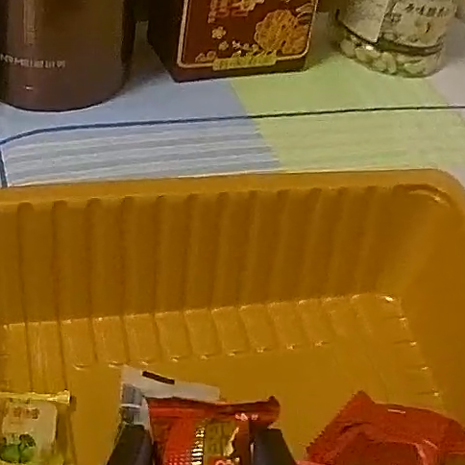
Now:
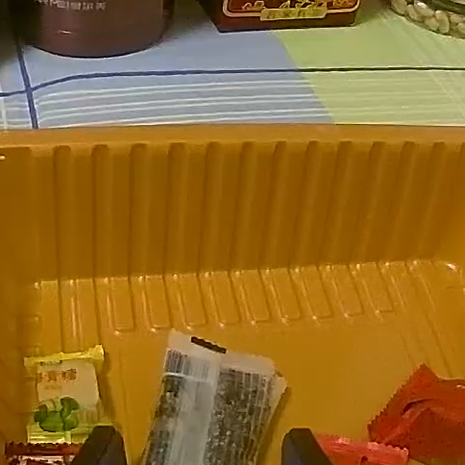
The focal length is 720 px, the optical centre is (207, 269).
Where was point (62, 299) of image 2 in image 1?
[29, 339]
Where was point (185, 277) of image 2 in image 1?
[141, 316]
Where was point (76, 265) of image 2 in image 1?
[40, 309]
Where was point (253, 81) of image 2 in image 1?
[205, 128]
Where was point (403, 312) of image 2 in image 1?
[342, 342]
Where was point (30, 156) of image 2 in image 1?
out of view
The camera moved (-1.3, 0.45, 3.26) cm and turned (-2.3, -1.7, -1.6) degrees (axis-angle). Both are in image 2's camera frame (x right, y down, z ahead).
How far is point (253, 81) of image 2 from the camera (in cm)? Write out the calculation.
Same point in image 1: (205, 128)
Lens distortion: too large to triangulate
Estimated depth ≈ 43.8 cm
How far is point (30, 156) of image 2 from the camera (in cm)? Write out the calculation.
Same point in image 1: out of view, so can't triangulate
Estimated depth ≈ 27.8 cm
